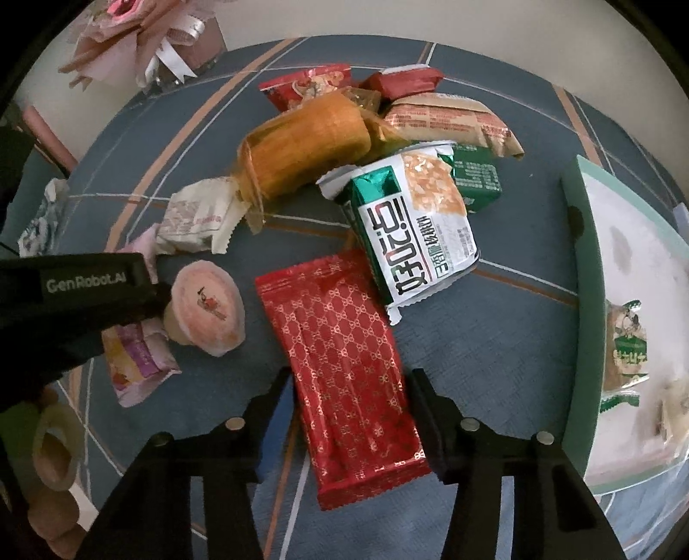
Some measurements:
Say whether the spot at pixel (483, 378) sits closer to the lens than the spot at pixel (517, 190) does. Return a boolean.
true

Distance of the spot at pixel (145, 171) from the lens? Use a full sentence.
The z-distance from the camera to the spot at pixel (145, 171) is 158 millimetres.

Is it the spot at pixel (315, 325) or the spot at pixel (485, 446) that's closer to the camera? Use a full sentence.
Of the spot at pixel (315, 325) and the spot at pixel (485, 446), the camera is closer to the spot at pixel (485, 446).

